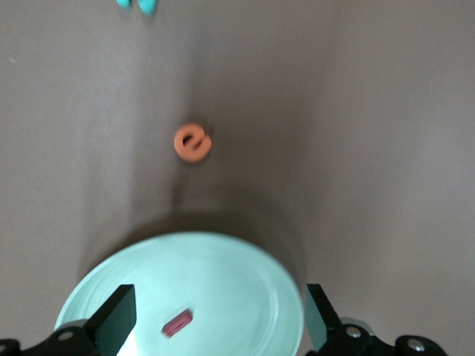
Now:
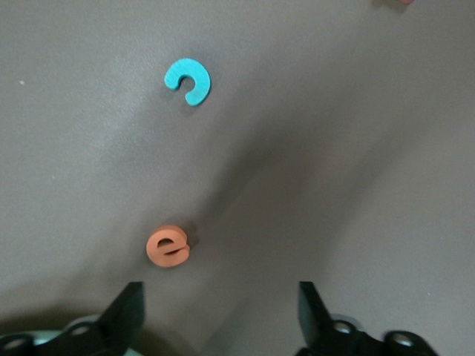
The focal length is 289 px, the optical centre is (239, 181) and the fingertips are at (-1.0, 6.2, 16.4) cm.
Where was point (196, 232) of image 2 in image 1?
[208, 122]
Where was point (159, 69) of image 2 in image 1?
out of view
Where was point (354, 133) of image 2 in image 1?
out of view
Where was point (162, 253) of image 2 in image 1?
[190, 148]
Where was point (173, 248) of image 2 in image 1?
[196, 141]
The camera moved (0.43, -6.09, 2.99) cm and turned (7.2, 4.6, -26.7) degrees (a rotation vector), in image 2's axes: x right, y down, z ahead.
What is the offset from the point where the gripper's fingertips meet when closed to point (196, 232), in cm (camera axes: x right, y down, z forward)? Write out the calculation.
Match in image 1: (208, 122)
Lens distortion: small
Without the rotation = (208, 122) rotated by (-7.2, -4.6, 26.7) degrees = (207, 145)
Parallax in y = 145 - 232 = -87 px
Pixels from centre = 145 - 181 = -36 px
Depth = (focal length · move down - pixels from centre · move ahead) / parallax = (289 · (-6.09) - (-36) · 2.99) / (-87) = (-1760.01 - (-107.64)) / (-87) = -1652.37 / (-87) = 19.0 cm
Right of the camera = (x - centre x) · depth / focal length = (196 - 239) · 19.0 / 289 = -2.8 cm
Down from the camera = (y - centre y) · depth / focal length = (232 - 181) · 19.0 / 289 = 3.4 cm
From the fingertips = (right, down, depth) - fingertips = (-2.8, 3.4, 19.0) - (-1.0, 6.2, 16.4) = (-1.8, -2.8, 2.6) cm
Between the fingers? no
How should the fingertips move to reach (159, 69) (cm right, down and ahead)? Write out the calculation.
Match in image 1: out of view, so can't triangulate
Depth ≈ 16.3 cm
Right of the camera = (x - centre x) · depth / focal length = (159 - 239) · 16.3 / 289 = -4.5 cm
Down from the camera = (y - centre y) · depth / focal length = (69 - 181) · 16.3 / 289 = -6.3 cm
From the fingertips = (right, down, depth) - fingertips = (-4.5, -6.3, 16.3) - (-1.0, 6.2, 16.4) = (-3.5, -12.5, -0.1) cm
Between the fingers? no
